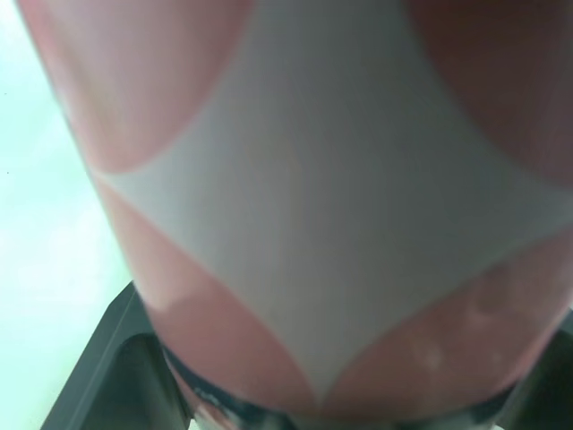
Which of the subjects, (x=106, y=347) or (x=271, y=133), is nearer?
(x=271, y=133)

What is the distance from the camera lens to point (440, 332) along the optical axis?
50mm

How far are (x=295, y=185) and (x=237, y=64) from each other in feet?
0.048

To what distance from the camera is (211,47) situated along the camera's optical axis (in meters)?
0.037

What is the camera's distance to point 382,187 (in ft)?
0.134

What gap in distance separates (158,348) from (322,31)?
5.9cm

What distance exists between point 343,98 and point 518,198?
0.089 feet

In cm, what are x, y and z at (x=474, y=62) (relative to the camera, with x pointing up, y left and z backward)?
(1.6, -2.0, -3.7)

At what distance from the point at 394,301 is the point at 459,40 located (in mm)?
32

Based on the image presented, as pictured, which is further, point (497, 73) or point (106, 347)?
point (106, 347)

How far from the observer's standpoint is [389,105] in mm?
38

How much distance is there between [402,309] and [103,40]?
5.2 cm

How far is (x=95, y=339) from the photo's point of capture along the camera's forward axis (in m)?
0.062

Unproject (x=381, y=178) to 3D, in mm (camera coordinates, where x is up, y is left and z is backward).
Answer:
(4, -11, -40)

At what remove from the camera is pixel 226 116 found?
40 millimetres

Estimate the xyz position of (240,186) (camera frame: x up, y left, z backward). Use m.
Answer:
(0.003, 0.006, -0.043)

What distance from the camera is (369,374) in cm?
5.2

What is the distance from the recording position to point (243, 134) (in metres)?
0.040

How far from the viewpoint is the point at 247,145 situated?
4.1 centimetres

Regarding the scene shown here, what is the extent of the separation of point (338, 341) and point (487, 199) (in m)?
0.027
